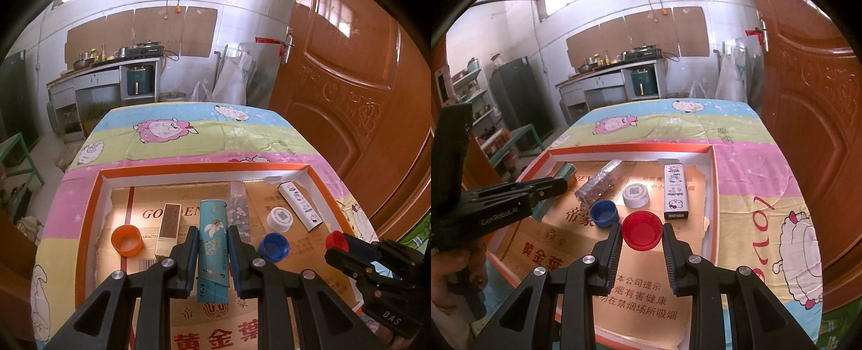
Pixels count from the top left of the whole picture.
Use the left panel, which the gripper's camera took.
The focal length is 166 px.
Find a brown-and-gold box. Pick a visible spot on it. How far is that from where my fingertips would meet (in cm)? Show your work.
Where the fingertips would meet: at (213, 231), depth ≈ 13.1 cm
Brown-and-gold box: at (169, 228), depth ≈ 14.0 cm
Forward = object depth - fingertip depth = 14.0 - 13.1 = 0.9 cm
Right of the fingertips ≈ -4.0 cm
Down from the fingertips ≈ 0.2 cm
Straight-line distance = sqrt(forward^2 + right^2 + down^2) = sqrt(0.9^2 + (-4.0)^2 + 0.2^2) = 4.1 cm
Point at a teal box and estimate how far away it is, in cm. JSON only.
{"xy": [212, 242], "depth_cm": 11.3}
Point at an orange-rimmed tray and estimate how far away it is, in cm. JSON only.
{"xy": [88, 215], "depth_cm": 12.9}
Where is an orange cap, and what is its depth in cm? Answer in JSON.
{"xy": [127, 241], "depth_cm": 14.0}
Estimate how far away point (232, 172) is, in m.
0.21
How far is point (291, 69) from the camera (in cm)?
63.2
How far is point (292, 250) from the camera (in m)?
0.16
